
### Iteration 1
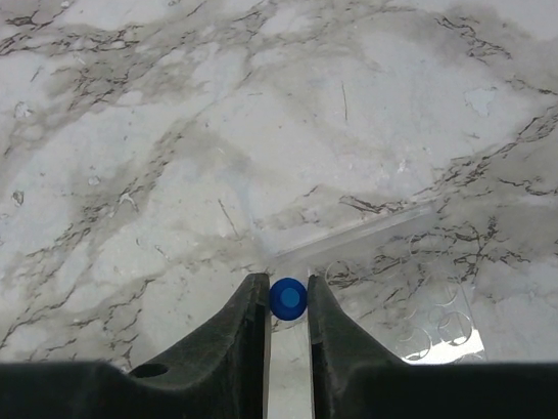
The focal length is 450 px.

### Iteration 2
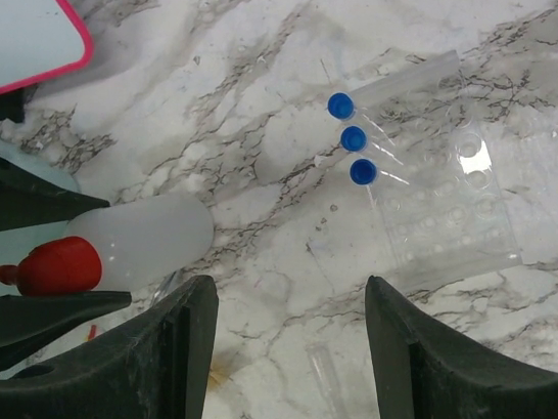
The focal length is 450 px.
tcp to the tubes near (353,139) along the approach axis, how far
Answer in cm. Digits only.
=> 10.5
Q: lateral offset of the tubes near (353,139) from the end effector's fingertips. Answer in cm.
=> right 3.1

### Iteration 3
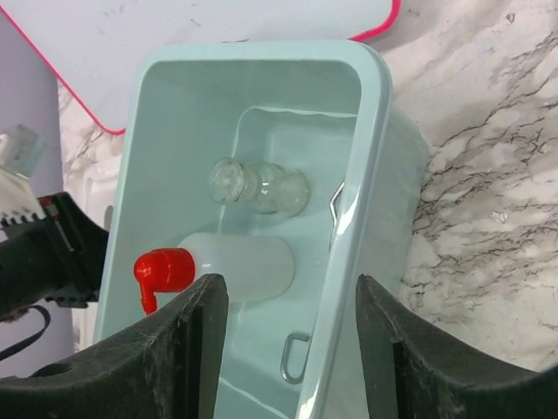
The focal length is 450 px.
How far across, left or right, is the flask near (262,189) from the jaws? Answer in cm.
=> left 3.0

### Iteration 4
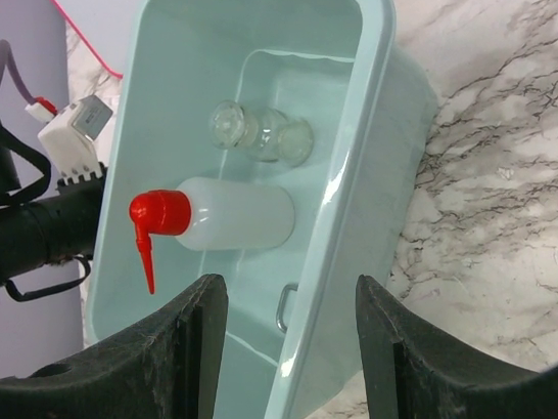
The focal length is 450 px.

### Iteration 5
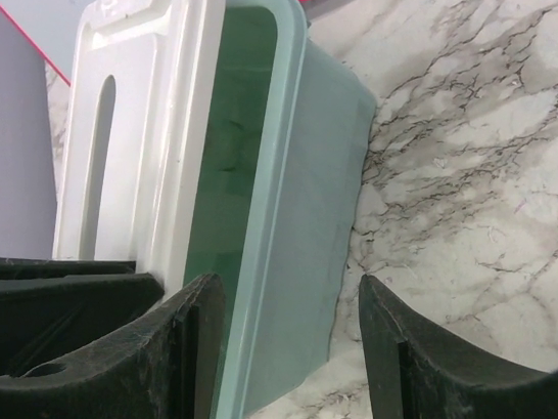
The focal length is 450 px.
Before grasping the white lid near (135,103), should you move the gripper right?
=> Nope.
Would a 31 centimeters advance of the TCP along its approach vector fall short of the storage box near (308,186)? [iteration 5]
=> Nope.
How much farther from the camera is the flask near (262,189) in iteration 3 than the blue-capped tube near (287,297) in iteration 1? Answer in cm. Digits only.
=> 23.3
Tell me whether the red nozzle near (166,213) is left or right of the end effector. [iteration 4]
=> left
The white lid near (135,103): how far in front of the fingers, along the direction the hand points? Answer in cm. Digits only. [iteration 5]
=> 13.1
